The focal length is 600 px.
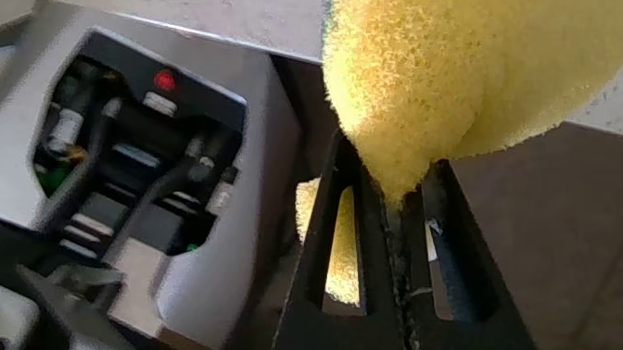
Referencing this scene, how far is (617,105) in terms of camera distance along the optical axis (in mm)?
253

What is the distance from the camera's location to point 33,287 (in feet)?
1.29

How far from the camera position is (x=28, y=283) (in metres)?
0.40

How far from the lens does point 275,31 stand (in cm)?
25.4

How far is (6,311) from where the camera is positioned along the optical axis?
36.4 centimetres

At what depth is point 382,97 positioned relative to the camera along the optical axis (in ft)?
0.32

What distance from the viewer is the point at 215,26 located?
255mm

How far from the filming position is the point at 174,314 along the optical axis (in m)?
1.24
